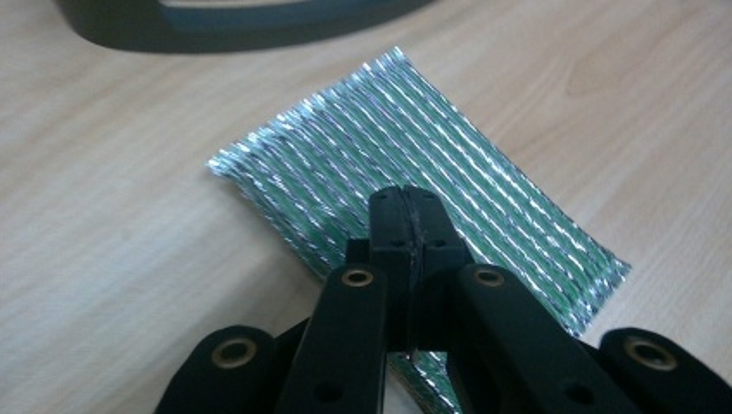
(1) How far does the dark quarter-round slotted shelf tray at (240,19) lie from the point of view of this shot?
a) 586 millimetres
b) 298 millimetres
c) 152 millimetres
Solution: c
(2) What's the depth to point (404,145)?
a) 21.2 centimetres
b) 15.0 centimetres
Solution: b
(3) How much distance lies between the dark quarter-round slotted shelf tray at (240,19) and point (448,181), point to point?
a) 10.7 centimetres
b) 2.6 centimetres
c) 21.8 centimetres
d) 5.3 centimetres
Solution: a
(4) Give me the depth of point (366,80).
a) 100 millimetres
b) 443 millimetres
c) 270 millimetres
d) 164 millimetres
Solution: d
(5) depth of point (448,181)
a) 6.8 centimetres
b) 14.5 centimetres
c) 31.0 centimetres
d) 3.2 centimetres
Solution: b
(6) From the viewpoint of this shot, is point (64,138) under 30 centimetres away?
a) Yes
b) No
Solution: a
